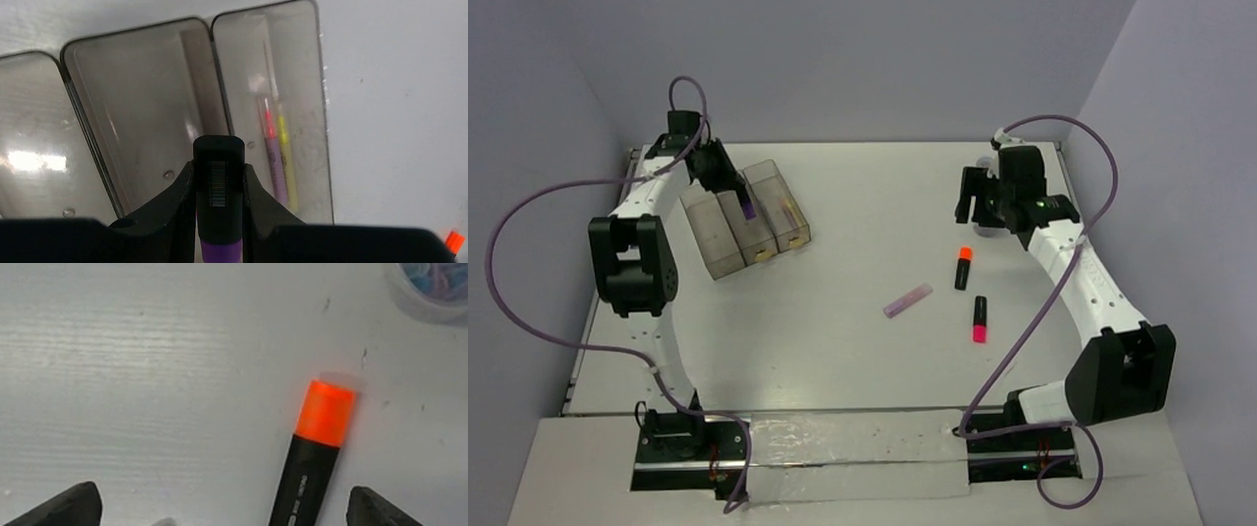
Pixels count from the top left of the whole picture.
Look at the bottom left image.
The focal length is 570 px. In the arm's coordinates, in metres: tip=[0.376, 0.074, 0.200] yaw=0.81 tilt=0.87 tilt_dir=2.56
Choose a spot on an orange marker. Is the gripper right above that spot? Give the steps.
Orange marker: at (307, 472)
Where the gripper would land: (298, 456)
Gap right in the picture ≈ 0.005 m
Gap up in the picture ≈ -0.009 m
Picture right, in the arm's axes = (cos(yaw), sin(yaw)) = (cos(0.81), sin(0.81)) = (0.689, 0.724)
Picture up, in the arm's axes = (-sin(yaw), cos(yaw)) = (-0.724, 0.689)
Move = gap right · picture right + gap up · picture up = 0.005 · (0.689, 0.724) + (-0.009) · (-0.724, 0.689) = (0.010, -0.003) m
Goal = tip + move = (0.376, 0.074) + (0.010, -0.003) = (0.386, 0.071) m
Length of the move = √(0.010² + (-0.003)²) = 0.010 m
Lined up (within 0.02 m)? 0.010 < 0.02, so yes
